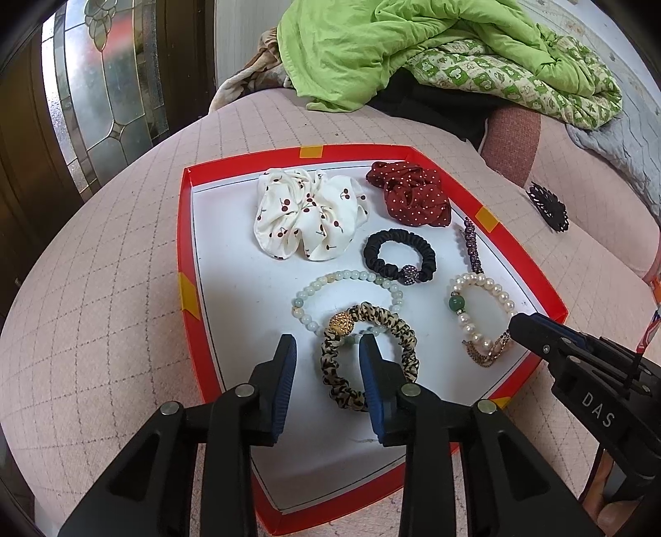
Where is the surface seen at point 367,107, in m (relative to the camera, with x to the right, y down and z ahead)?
(0.076, -0.328, 0.409)

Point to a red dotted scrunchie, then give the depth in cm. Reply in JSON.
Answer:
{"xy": [413, 194], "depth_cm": 19.3}

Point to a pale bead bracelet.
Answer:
[314, 285]

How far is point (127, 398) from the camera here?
0.102 metres

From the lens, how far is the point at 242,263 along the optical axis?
0.165 metres

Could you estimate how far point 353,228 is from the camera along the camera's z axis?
16.3 centimetres

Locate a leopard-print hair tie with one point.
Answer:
(396, 330)

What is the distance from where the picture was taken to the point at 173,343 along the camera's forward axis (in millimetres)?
130

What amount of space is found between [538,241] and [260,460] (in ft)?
1.271

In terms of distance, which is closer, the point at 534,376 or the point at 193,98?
the point at 534,376

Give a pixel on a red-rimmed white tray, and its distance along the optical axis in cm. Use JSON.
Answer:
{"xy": [186, 231], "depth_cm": 15.7}

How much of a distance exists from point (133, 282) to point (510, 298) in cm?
31.0

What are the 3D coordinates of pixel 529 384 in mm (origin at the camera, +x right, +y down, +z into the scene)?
(155, 84, 138)

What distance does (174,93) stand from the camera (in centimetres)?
52.1

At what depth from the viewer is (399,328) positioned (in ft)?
0.451

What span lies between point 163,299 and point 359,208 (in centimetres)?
15.1

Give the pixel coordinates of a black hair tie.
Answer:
[396,252]

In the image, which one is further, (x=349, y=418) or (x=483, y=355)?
(x=483, y=355)

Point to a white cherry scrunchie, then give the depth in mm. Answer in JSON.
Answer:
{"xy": [305, 215], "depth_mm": 146}

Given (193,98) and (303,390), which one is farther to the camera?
(193,98)

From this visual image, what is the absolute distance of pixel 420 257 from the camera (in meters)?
0.189

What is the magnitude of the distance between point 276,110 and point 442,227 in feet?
1.123

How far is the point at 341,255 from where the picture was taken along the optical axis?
0.177 m
